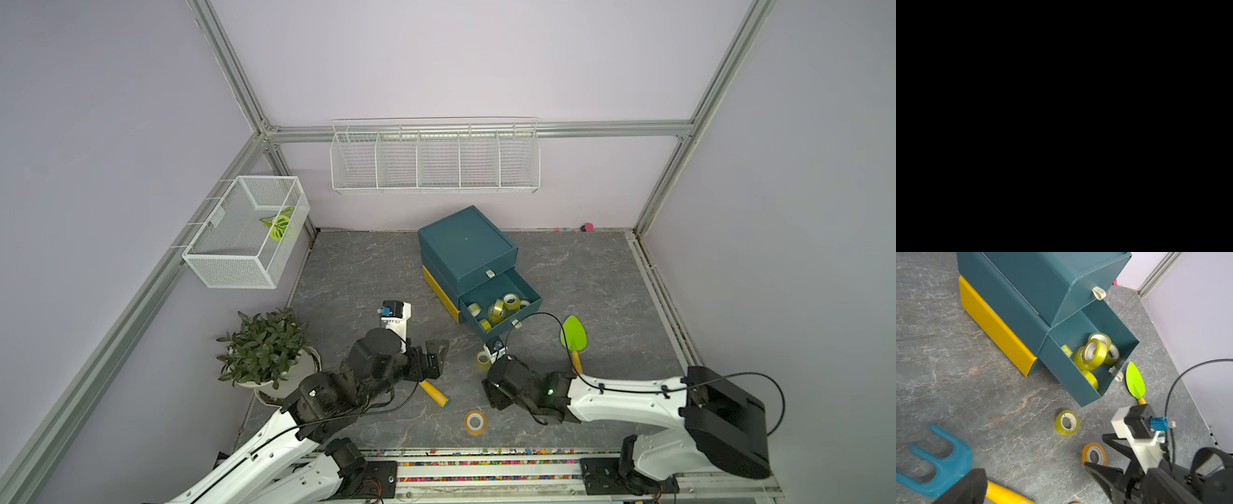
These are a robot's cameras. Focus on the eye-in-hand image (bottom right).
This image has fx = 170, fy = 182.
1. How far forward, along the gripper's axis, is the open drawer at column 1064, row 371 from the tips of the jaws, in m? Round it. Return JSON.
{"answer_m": 0.19}
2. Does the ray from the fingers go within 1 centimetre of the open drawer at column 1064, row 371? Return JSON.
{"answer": false}
